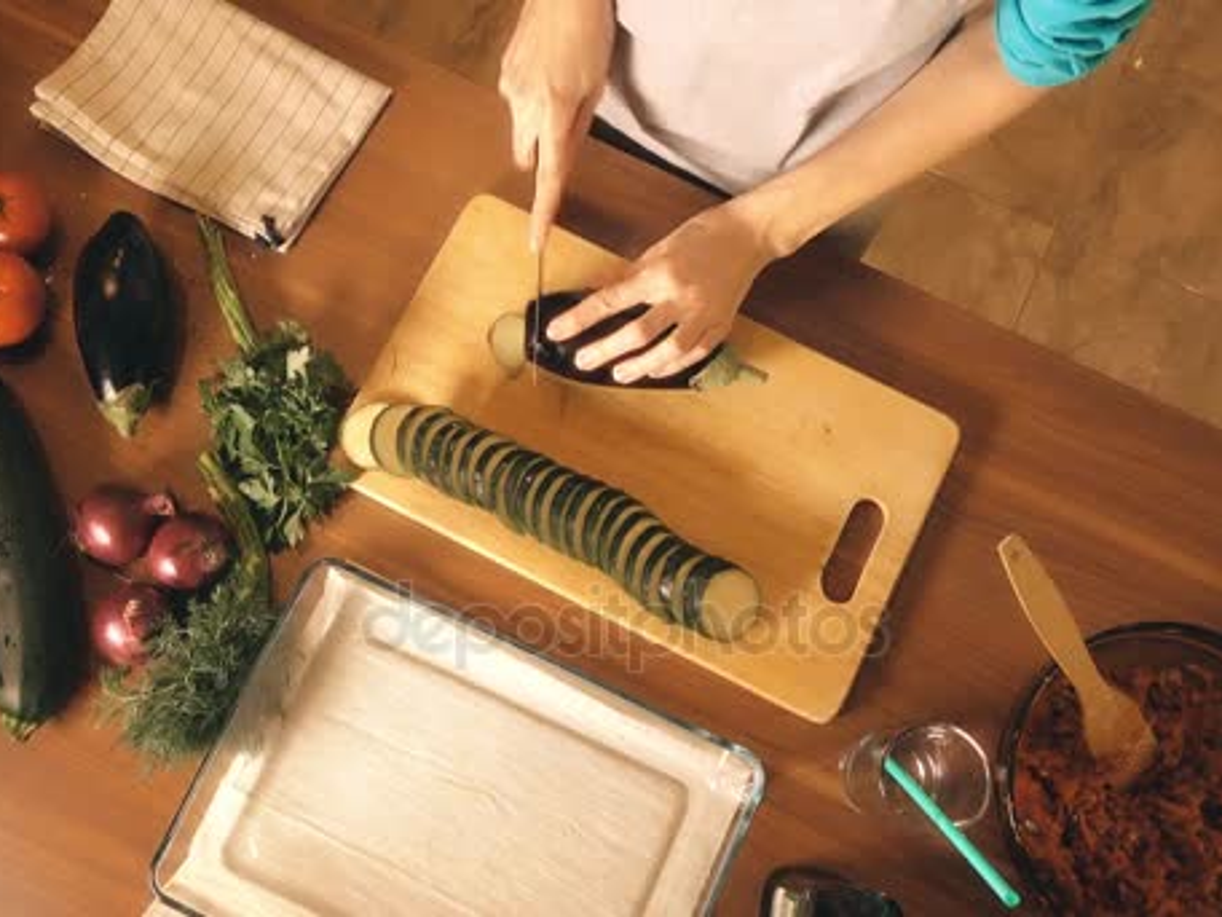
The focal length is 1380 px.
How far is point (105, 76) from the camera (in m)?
0.903
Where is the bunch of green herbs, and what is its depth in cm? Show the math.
Pixel: (274, 414)
Endpoints: (207, 218), (306, 532)
Span in the image = sqrt((306 - 207)^2 + (532 - 218)^2) = 329 px
Actual span ≈ 20.1 cm
Distance from the camera = focal length * actual span / span in the image = 1380 * 20.1 / 329 = 84.3 cm
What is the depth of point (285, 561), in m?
0.849
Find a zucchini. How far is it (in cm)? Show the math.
Pixel: (556, 513)
Endpoints: (357, 411), (754, 615)
Span in the image = sqrt((754 - 357)^2 + (615 - 411)^2) = 446 px
Actual span ≈ 26.7 cm
Distance from the camera = focal length * actual span / span in the image = 1380 * 26.7 / 446 = 82.6 cm
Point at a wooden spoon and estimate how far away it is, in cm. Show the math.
Pixel: (1078, 666)
Endpoints: (1006, 540), (1137, 776)
Span in the image = sqrt((1137 - 1006)^2 + (776 - 540)^2) = 270 px
Actual span ≈ 15.0 cm
Distance from the camera = focal length * actual span / span in the image = 1380 * 15.0 / 270 = 76.7 cm
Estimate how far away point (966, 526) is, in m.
0.890
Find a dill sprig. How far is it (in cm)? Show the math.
Pixel: (199, 647)
Endpoints: (151, 760), (250, 510)
Span in the image = sqrt((250 - 151)^2 + (760 - 510)^2) = 269 px
Actual span ≈ 15.3 cm
Distance from the camera = focal length * actual span / span in the image = 1380 * 15.3 / 269 = 78.5 cm
